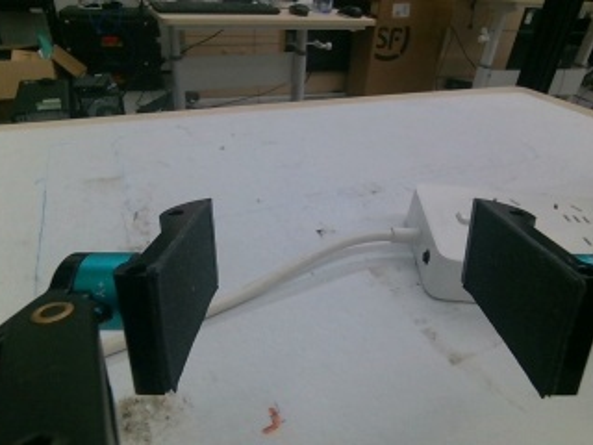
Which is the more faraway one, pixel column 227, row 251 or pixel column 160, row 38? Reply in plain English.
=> It's pixel column 160, row 38.
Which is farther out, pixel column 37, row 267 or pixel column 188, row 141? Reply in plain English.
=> Pixel column 188, row 141 sits farther back.
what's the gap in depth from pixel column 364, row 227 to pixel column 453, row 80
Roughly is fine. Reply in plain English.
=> Close to 2441 millimeters.
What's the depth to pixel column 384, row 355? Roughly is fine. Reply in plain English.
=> It's about 195 millimeters away.
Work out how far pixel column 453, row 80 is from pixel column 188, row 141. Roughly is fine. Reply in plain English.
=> ~2766 millimeters
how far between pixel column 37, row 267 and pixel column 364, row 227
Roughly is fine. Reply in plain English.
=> 205 millimeters or so.
